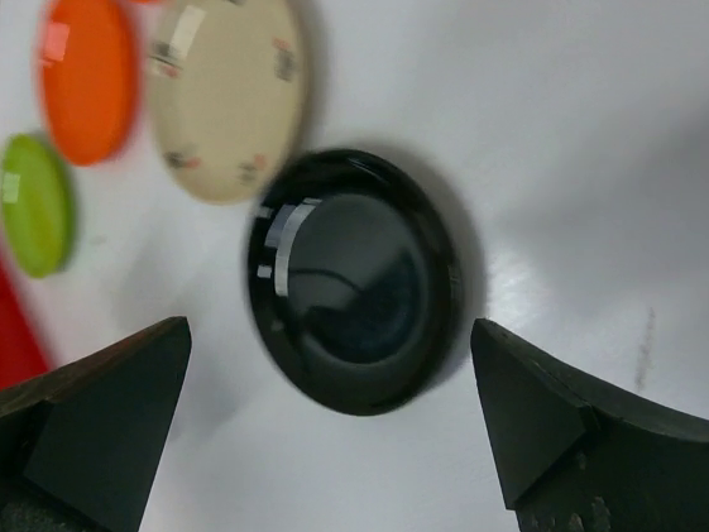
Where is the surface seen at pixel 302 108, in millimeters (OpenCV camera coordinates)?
(-31, -93, 291)

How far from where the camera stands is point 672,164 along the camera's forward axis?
0.632ft

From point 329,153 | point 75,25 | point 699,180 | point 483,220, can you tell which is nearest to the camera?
point 699,180

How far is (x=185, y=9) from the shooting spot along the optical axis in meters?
0.34

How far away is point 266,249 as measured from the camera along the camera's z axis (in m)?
0.31

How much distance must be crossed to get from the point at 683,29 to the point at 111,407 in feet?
0.74

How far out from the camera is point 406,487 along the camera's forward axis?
0.946 ft

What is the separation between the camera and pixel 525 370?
105 mm

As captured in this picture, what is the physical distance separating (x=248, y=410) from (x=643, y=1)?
13.00 inches

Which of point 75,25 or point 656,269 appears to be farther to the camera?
point 75,25

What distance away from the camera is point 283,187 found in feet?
0.96

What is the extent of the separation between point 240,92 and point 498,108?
0.17 m

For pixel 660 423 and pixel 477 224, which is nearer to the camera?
pixel 660 423

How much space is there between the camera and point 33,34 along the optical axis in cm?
48.1

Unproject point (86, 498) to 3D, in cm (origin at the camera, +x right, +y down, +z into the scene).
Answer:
(-5.0, 4.4, 9.2)

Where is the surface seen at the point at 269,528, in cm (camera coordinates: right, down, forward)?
(-6.3, 19.7, 36.8)

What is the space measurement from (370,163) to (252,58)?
0.402 ft

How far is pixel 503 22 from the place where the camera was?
0.22 meters

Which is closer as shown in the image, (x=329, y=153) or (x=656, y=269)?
(x=656, y=269)

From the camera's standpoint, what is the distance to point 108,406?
99mm

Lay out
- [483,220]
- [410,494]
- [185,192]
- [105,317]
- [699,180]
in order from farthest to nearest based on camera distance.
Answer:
[105,317]
[185,192]
[410,494]
[483,220]
[699,180]

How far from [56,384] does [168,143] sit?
0.31 meters

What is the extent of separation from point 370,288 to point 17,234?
468 millimetres
